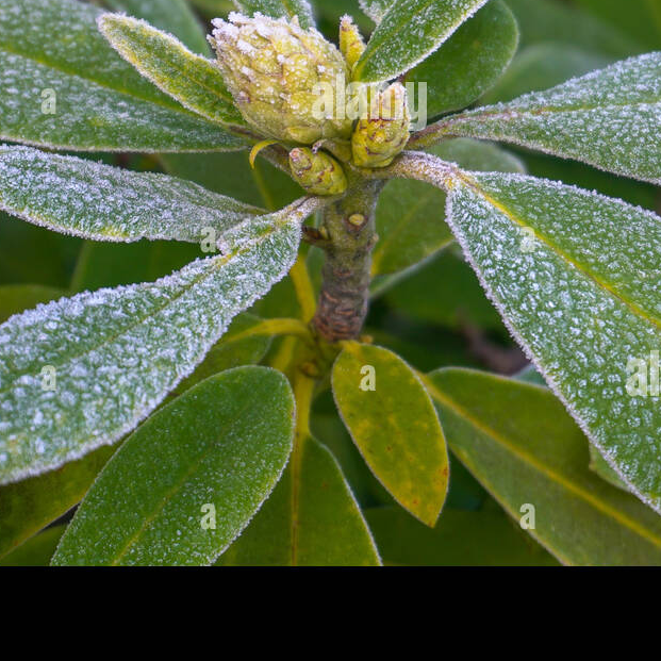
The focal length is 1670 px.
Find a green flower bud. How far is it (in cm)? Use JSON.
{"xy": [281, 77], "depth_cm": 26.7}
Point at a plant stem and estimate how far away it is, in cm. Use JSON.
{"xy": [347, 263], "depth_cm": 29.3}
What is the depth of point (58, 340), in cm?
24.6
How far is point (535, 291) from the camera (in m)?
0.26
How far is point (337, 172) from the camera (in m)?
0.28
